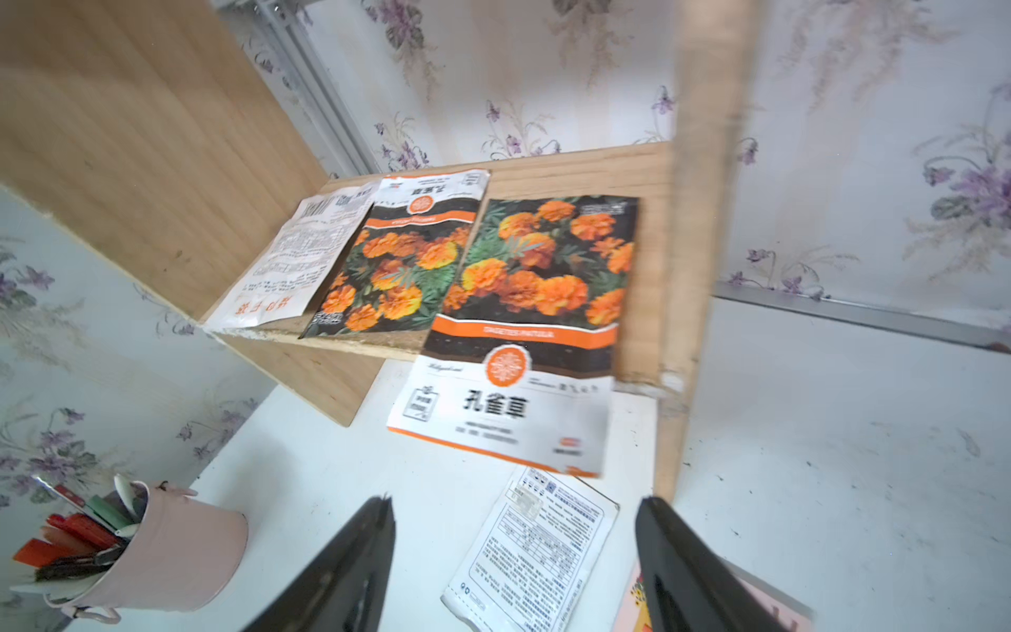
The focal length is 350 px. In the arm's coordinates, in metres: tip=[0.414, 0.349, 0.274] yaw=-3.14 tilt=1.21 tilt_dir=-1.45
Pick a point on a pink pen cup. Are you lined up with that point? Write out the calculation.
Pink pen cup: pixel (177, 564)
Where the gripper would land if it went straight down: (604, 608)
Gap right in the image ≈ -0.391 m
Gap up in the image ≈ 0.029 m
Image right, in the arm's axes = (cos(yaw), sin(yaw)) = (cos(-3.14), sin(-3.14)) = (-1.000, -0.002)
Image up, in the arm's axes = (-sin(yaw), cos(yaw)) = (0.002, -1.000)
Move = gap right × image right + gap up × image up = -0.391 × (-1.000, -0.002) + 0.029 × (0.002, -1.000) = (0.391, -0.028) m
Target = tip + move = (0.414, 0.349) + (0.391, -0.028) = (0.805, 0.321) m
Length of the move = √(0.391² + (-0.028)²) = 0.392 m
Lined up (within 0.02 m)? 0.392 ≥ 0.02, so no
